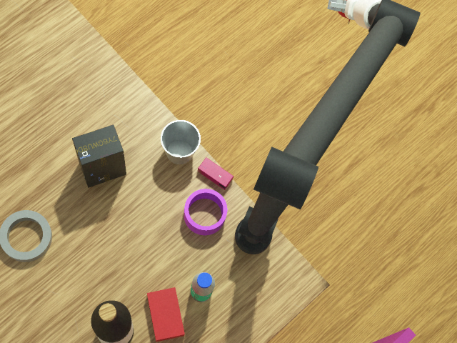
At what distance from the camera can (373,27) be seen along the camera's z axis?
1321 mm

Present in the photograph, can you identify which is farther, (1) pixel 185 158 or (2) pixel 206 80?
(2) pixel 206 80

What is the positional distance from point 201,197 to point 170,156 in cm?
11.9

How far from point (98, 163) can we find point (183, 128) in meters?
0.225

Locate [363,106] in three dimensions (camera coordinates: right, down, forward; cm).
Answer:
(47.7, -23.1, 286.4)

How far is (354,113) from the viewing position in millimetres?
2852

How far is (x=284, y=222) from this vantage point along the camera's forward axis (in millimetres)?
2710

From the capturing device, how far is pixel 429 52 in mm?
2950

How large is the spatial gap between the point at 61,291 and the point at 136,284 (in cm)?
16.0

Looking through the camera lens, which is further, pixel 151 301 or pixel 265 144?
pixel 265 144

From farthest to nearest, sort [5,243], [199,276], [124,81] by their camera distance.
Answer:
[124,81]
[5,243]
[199,276]

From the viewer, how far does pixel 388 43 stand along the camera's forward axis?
4.231 feet

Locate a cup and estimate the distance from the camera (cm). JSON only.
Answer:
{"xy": [180, 141], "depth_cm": 186.1}

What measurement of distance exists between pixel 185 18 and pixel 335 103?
72.43 inches

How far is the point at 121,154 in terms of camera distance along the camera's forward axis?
1.690 meters

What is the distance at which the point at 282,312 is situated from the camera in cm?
176.5

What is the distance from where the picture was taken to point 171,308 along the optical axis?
171.6cm

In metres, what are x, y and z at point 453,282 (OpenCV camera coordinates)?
(0.748, 0.369, 2.695)
